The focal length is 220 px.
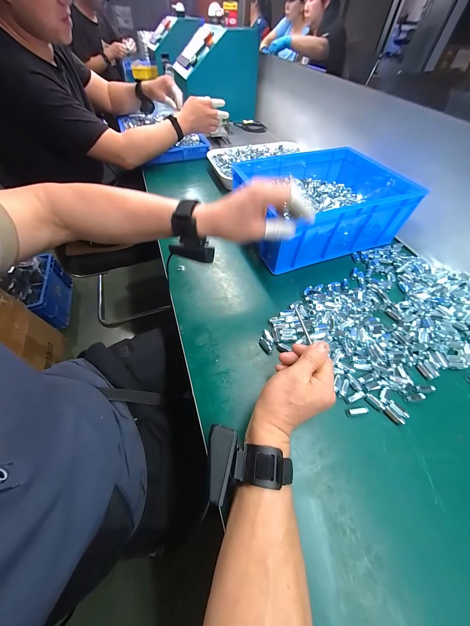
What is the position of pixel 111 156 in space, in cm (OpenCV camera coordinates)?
(-37.4, -47.2, 65.3)

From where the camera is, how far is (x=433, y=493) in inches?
10.27

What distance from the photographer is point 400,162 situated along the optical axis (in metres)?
0.560

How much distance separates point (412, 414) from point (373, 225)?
377mm

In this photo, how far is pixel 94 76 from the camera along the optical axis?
81.1 centimetres

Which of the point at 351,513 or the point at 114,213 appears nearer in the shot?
the point at 351,513

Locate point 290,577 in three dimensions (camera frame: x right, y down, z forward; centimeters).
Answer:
(4.7, 22.4, 18.3)

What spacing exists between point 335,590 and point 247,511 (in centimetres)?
12.6

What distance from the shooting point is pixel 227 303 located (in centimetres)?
42.9

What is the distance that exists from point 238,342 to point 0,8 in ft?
3.169

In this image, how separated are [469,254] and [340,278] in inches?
10.41

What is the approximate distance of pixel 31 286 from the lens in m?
1.088

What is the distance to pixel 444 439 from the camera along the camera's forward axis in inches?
11.68

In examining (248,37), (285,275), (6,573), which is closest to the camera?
(6,573)

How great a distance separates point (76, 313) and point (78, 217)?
3.901 feet

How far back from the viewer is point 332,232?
0.440 meters

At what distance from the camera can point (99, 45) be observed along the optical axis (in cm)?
146.3

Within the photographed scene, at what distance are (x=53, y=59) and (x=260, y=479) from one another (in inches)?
45.73

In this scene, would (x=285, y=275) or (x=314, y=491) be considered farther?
(x=285, y=275)

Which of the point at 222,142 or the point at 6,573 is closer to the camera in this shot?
the point at 6,573

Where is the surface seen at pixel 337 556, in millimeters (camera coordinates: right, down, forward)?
(110, 261, 232)

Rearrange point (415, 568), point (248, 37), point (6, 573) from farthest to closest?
point (248, 37)
point (415, 568)
point (6, 573)

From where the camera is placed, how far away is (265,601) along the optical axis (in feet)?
0.556
